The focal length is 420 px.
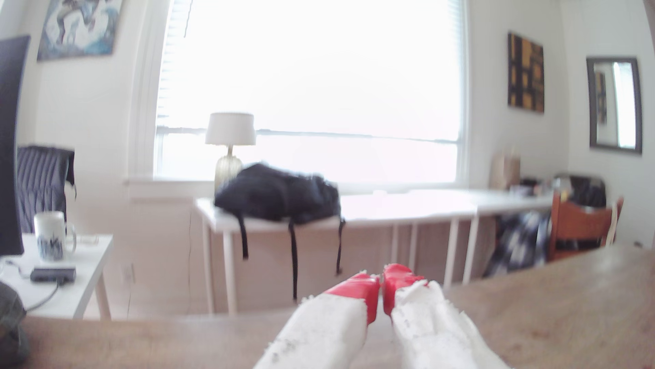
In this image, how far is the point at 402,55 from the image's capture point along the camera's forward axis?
1.944 metres

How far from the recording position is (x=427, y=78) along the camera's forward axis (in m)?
2.010

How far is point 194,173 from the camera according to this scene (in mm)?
1679

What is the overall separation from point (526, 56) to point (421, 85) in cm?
84.8

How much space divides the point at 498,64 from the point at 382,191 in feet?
3.410

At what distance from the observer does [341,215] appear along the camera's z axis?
4.761 feet

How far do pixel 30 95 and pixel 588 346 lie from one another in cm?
207.9

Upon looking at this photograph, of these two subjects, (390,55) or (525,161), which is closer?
(390,55)

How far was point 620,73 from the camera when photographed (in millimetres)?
1938

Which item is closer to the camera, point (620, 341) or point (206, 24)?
point (620, 341)

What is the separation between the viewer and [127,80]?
149.5cm

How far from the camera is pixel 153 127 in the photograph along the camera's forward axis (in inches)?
61.62

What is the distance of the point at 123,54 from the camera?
1471 mm

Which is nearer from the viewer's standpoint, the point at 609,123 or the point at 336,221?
the point at 336,221

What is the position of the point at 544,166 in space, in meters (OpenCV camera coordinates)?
(1.270, -0.171, 2.401)

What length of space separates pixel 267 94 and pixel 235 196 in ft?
2.006

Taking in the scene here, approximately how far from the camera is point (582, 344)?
1.685 feet

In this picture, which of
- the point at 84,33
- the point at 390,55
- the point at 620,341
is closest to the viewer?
the point at 620,341

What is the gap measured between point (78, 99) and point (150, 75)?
0.362m

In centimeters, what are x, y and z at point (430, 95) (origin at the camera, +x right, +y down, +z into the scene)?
(43.1, -49.0, 202.7)

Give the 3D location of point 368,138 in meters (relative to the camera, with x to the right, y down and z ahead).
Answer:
(0.113, -0.251, 1.930)

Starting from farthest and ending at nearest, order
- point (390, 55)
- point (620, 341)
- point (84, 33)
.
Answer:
point (390, 55), point (84, 33), point (620, 341)

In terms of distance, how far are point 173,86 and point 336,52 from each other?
745 mm
